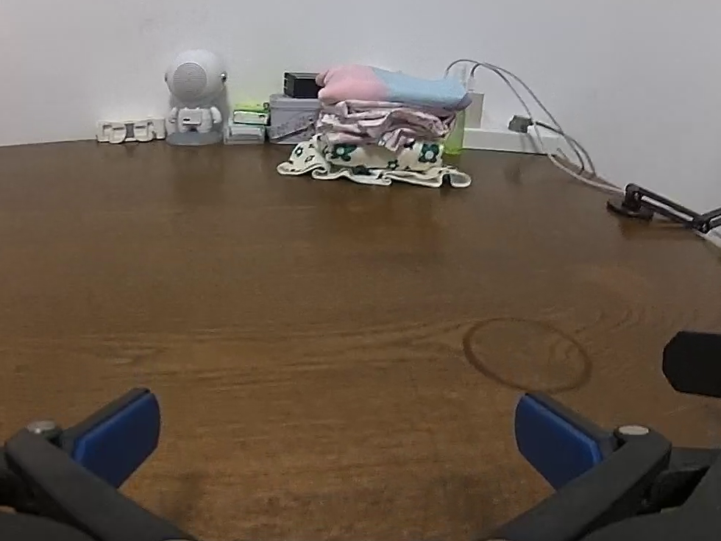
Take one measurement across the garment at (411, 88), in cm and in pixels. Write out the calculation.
True size ≈ 16.9 cm
Opposite edges: (317, 82), (467, 92)
Size in pixels = √((467 − 317)² + (92 − 82)²) = 150 px
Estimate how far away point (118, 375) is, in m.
0.265
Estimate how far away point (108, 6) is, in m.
0.692
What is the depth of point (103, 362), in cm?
27.2
